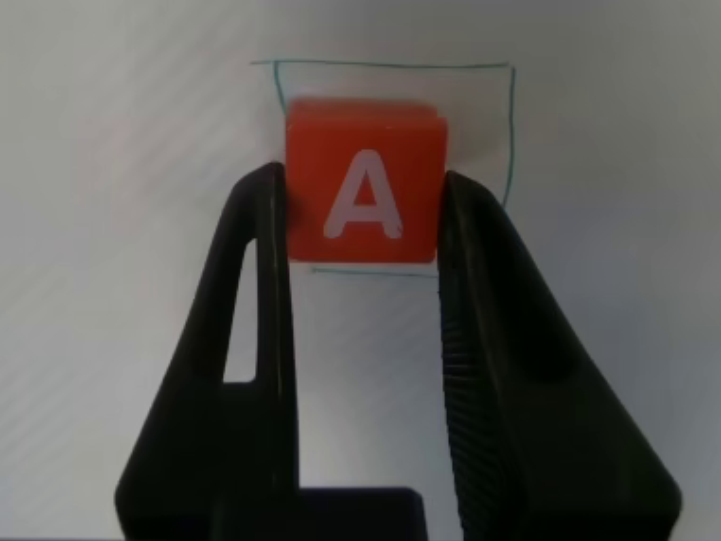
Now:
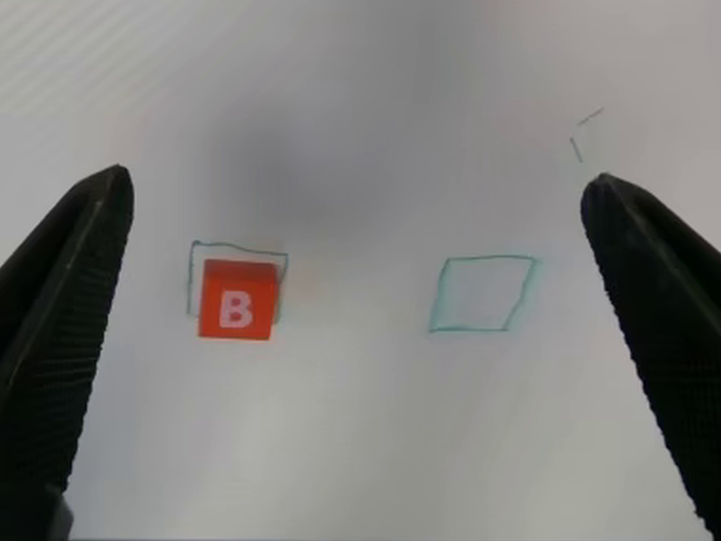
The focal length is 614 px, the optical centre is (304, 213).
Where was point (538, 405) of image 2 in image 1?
out of view
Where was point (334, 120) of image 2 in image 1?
out of view
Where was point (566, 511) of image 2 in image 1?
out of view
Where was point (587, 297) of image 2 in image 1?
out of view
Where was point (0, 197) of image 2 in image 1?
hidden
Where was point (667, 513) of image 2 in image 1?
out of view
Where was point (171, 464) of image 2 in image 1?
out of view
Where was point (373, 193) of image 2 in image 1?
out of view
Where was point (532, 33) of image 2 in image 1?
out of view
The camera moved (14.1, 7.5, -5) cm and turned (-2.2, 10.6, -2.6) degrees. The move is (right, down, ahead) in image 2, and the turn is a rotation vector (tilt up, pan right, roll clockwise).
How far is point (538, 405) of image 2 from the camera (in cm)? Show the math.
Same point in image 1: out of view, so can't triangulate
Depth by eye ≈ 31.6 cm
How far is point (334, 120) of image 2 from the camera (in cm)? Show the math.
Same point in image 1: out of view, so can't triangulate
Depth by eye ≈ 23.2 cm
